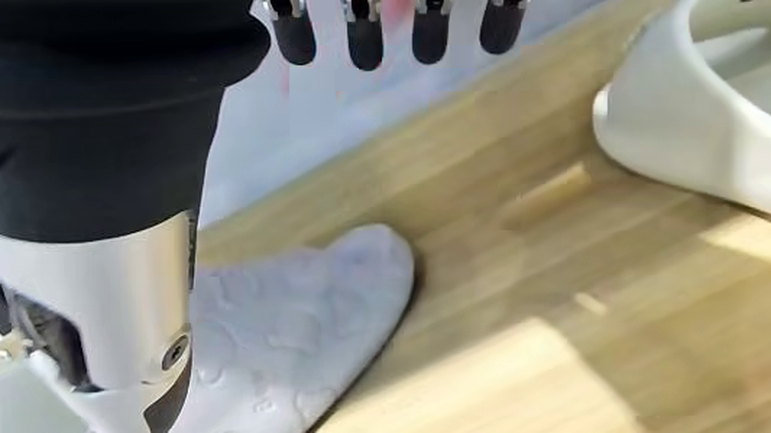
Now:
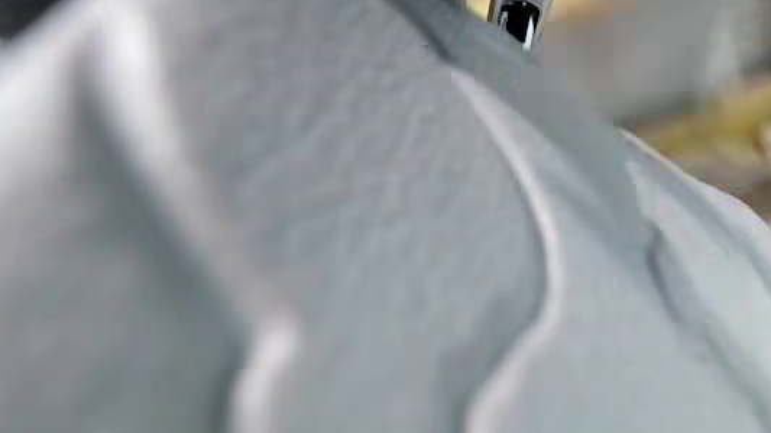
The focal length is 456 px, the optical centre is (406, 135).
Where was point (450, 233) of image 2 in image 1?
out of view
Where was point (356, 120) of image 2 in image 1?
out of view
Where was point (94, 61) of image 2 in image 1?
out of view
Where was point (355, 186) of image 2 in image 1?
out of view
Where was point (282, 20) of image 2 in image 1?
out of view
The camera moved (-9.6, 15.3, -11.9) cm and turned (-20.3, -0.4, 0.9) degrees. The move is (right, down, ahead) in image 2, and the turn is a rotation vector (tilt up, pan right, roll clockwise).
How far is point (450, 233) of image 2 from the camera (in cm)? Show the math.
Match in image 1: out of view, so can't triangulate
Depth by eye ≈ 6.7 cm
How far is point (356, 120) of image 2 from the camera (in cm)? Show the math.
Match in image 1: out of view, so can't triangulate
Depth by eye ≈ 6.5 cm
